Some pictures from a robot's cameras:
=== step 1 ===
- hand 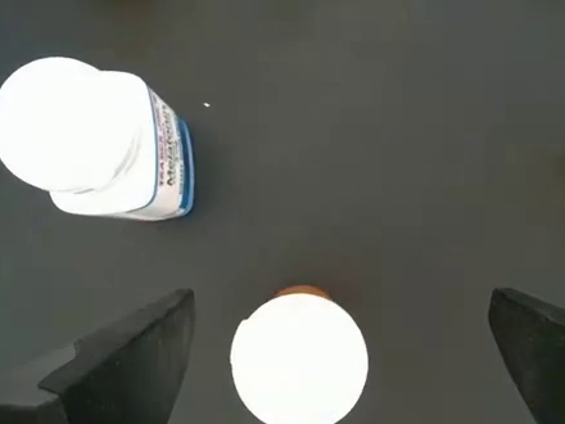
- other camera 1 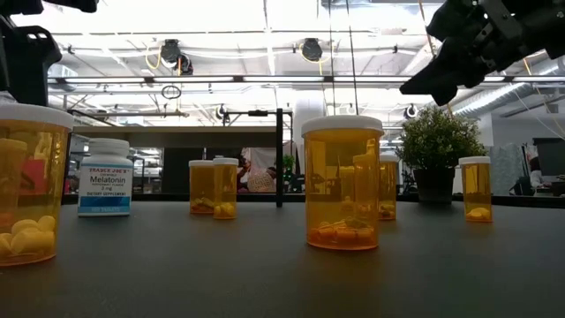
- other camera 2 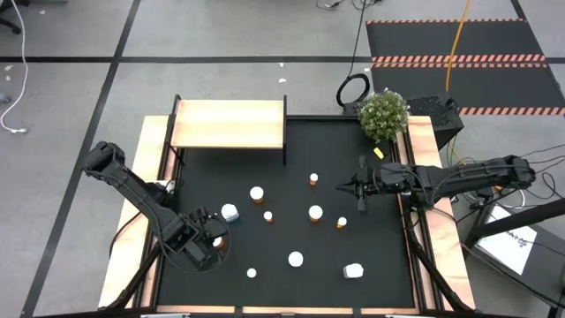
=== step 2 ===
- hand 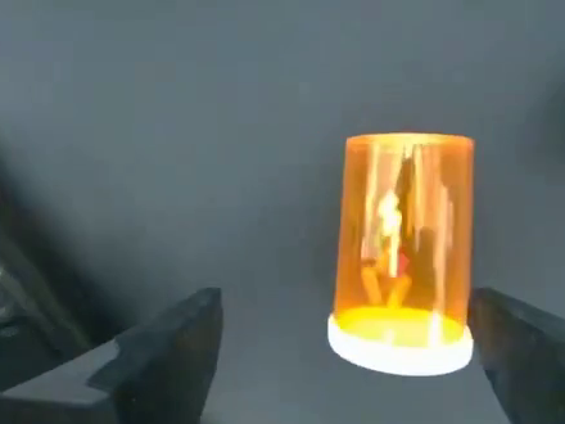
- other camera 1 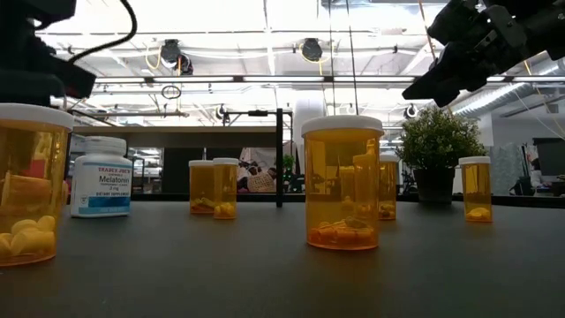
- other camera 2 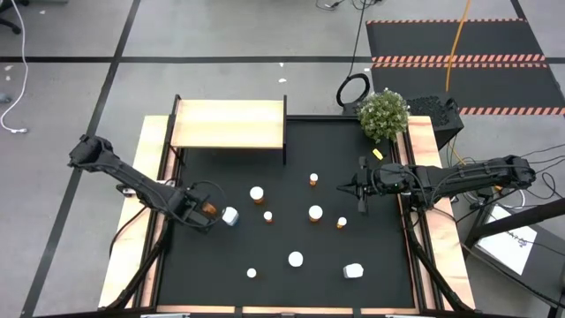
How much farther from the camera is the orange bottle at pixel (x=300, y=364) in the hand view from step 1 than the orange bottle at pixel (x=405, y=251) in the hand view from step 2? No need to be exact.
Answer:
0.03m
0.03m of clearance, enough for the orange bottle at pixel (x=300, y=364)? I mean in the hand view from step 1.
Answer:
no
